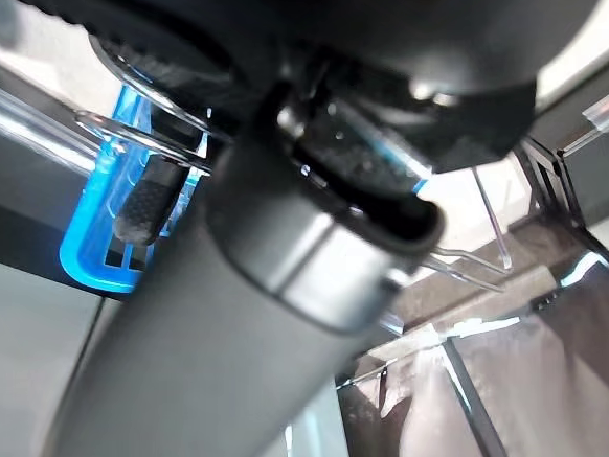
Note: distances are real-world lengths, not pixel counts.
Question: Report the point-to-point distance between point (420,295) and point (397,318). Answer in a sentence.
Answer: The distance is about 4 in.

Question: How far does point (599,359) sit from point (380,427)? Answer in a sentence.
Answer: It's about 26 in.

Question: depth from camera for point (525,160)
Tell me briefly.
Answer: Estimated at 29 in.

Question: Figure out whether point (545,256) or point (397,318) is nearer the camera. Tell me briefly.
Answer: Going with point (545,256).

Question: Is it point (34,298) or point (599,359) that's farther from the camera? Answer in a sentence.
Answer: Point (599,359) is farther.

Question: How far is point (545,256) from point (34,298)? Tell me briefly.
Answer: Roughly 46 in in a straight line.

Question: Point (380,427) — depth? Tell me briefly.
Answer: Estimated at 41 in.

